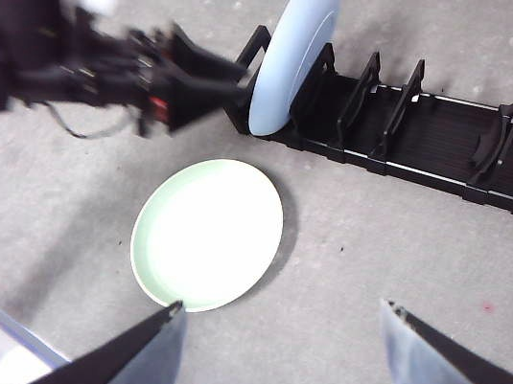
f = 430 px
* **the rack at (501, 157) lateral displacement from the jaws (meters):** 0.204 to the right
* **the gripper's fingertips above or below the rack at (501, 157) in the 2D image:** below
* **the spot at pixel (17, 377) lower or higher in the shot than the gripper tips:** lower
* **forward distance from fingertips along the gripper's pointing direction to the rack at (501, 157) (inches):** 11.8
